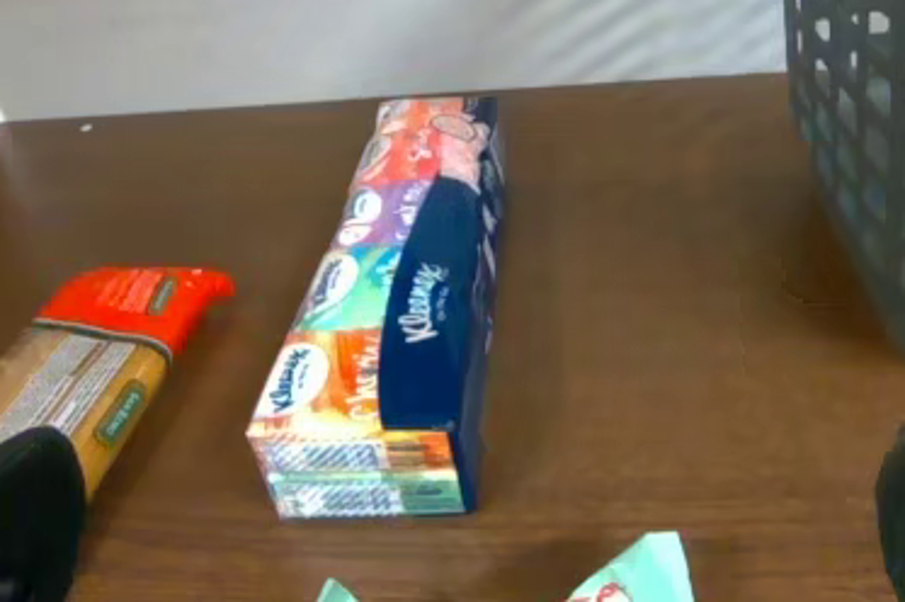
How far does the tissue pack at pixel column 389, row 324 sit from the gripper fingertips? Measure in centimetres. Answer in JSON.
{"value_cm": 21.1}
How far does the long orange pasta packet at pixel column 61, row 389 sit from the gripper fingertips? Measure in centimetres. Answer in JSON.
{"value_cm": 29.7}
